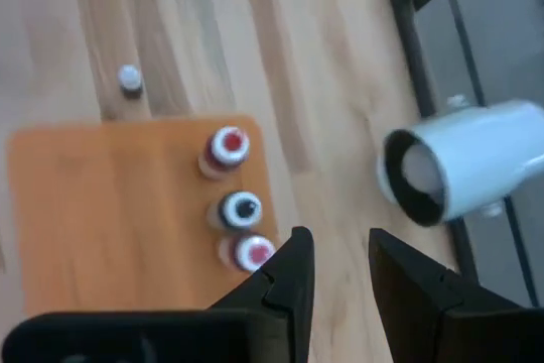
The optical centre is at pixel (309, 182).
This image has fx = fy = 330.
1. Tell me where the red-capped food coloring bottle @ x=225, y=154 is, measured from the fingertips: x, y, z in m, camera axes x right, y down, z forward.
-0.078, -0.042, 0.149
